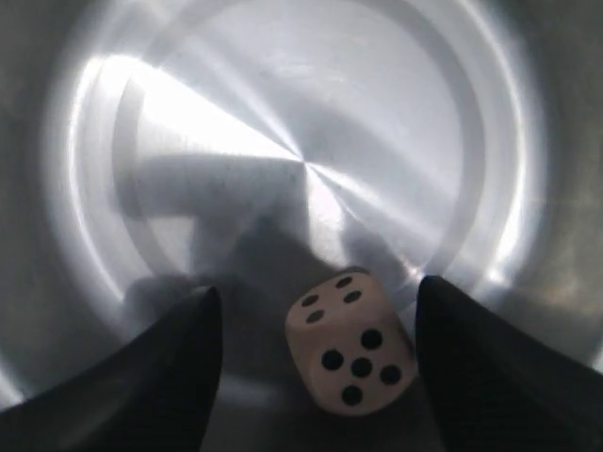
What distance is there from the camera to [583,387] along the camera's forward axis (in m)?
0.07

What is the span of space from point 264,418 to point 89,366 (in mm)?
52

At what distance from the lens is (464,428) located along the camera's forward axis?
90 mm

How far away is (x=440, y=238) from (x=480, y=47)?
6.0 centimetres

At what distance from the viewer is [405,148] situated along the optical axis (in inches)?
5.85

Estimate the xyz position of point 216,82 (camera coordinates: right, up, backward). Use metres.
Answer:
(-0.026, 0.039, -0.144)

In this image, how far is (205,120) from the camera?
0.474ft

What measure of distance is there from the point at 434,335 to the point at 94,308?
0.10 meters

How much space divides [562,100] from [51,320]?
15.2 centimetres

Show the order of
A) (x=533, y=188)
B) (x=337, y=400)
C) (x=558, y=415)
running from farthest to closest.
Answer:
(x=533, y=188) → (x=337, y=400) → (x=558, y=415)

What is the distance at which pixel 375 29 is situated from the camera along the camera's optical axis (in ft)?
0.48

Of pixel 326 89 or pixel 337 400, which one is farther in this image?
pixel 326 89

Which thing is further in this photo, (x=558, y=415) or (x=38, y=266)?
(x=38, y=266)

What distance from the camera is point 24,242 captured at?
12.5 centimetres

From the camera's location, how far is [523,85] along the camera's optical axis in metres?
0.14

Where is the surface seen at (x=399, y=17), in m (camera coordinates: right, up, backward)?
(0.031, 0.059, -0.145)

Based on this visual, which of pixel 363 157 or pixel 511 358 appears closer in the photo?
pixel 511 358

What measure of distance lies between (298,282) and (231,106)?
0.194 feet

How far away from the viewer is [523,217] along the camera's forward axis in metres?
0.14

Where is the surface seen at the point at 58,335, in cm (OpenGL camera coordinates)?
(-6.3, -3.4, -12.3)

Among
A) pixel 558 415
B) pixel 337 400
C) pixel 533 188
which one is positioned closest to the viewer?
pixel 558 415

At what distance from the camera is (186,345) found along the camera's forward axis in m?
0.09

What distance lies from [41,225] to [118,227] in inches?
0.80
